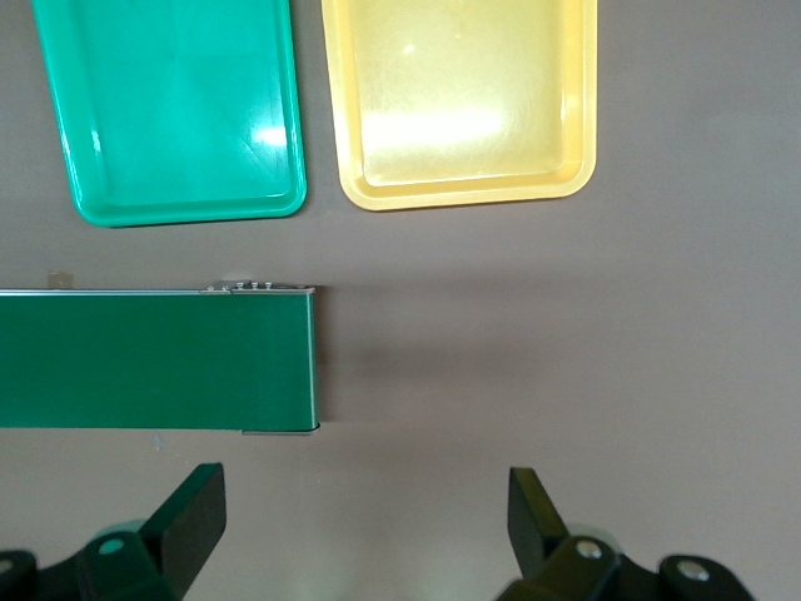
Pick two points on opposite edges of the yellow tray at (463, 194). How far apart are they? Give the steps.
True size: about 27.0 cm
Edge pixels: (332, 105), (596, 105)
Apparent size = 596 - 332 = 264 px
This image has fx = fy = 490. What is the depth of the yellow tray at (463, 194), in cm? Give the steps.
Distance = focal length * true size / apparent size = 490 * 27.0 / 264 = 50.1 cm
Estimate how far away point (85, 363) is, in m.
0.504
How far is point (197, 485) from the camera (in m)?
0.133
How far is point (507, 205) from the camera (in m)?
0.531
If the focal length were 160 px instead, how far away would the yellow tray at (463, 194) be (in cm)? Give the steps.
Distance = focal length * true size / apparent size = 160 * 27.0 / 264 = 16.4 cm
